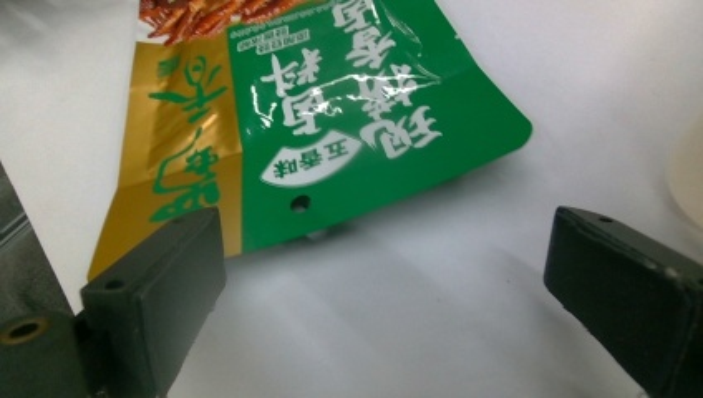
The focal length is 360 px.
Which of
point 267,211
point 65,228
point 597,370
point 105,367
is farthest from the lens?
point 65,228

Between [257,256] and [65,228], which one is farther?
[65,228]

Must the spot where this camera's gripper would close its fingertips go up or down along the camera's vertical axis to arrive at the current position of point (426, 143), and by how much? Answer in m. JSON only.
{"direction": "up", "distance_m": 0.027}

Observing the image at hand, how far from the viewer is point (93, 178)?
175mm

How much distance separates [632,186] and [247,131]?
0.14m

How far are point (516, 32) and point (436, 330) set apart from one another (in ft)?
0.44

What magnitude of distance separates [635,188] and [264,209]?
12.9cm

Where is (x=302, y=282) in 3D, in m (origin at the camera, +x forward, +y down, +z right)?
(0.126, 0.029, -0.017)

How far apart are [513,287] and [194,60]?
7.24 inches

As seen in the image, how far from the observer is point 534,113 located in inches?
5.43

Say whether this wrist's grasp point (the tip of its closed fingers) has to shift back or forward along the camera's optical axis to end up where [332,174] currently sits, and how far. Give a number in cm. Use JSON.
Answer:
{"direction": "forward", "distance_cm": 2.8}

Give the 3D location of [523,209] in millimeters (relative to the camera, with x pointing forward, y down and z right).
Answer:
(122, 4, 58)

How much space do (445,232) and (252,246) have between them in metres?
0.07

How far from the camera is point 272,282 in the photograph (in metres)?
0.13

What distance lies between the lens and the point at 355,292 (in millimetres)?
120

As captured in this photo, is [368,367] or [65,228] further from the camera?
[65,228]

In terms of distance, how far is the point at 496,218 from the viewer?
0.12 m

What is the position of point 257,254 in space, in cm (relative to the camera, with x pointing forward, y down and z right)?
(13.5, 2.1, -3.5)

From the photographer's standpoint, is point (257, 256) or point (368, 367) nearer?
point (368, 367)

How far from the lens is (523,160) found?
13.0cm

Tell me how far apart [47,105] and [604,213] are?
0.936 feet

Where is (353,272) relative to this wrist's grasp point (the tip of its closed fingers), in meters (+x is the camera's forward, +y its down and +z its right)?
(0.011, 0.019, -0.008)

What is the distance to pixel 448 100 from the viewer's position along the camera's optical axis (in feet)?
0.47

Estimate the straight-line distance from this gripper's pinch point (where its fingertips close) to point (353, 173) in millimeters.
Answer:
32

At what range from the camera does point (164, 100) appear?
0.18 m

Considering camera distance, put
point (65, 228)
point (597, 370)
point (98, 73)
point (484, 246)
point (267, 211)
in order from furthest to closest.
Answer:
point (98, 73) → point (65, 228) → point (267, 211) → point (484, 246) → point (597, 370)

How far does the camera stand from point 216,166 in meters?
0.15
